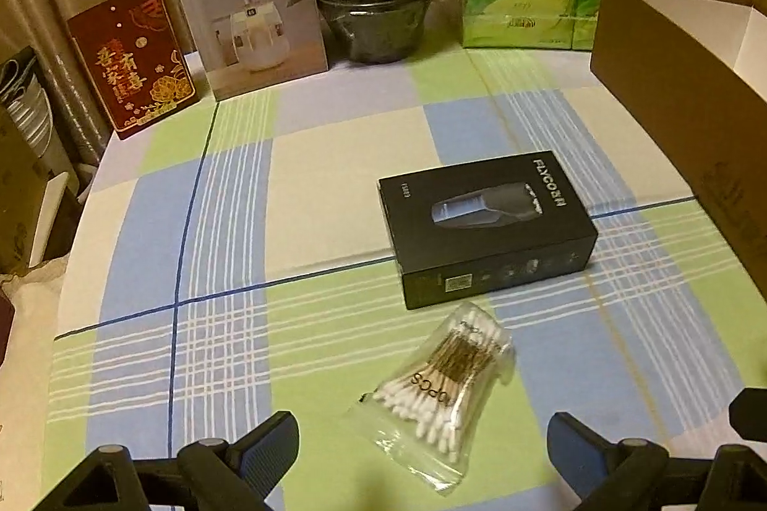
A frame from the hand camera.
Prompt: What's the grasp width for the black product box?
Response: 8.7 cm.

